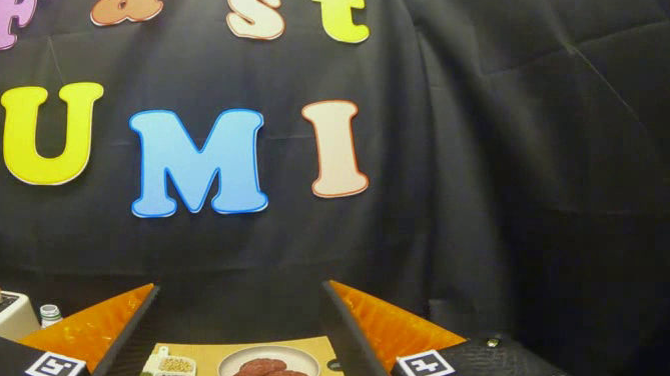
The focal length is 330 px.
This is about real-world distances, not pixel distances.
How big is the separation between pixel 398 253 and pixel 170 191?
2.249 feet

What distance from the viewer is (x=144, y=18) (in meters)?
0.65

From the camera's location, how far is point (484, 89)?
2.615 ft

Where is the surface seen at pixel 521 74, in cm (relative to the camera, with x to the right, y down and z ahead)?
(49.4, -29.7, 68.3)

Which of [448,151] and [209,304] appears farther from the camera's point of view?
[448,151]

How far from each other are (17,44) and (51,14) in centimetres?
14.2

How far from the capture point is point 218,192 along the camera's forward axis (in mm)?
767

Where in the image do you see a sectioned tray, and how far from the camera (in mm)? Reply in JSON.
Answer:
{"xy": [164, 372], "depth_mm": 493}

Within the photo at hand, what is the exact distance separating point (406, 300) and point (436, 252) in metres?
0.20

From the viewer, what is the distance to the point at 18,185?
1.732 ft

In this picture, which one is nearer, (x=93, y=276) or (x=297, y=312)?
(x=93, y=276)

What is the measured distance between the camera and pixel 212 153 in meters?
0.76

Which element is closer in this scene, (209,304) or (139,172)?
(139,172)

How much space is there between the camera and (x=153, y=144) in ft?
2.27

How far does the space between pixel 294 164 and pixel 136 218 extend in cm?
43.4

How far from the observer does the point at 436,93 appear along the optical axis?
0.96 m

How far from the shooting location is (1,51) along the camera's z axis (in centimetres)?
45.6

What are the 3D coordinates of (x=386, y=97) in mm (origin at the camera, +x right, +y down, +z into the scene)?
(164, -304, 950)
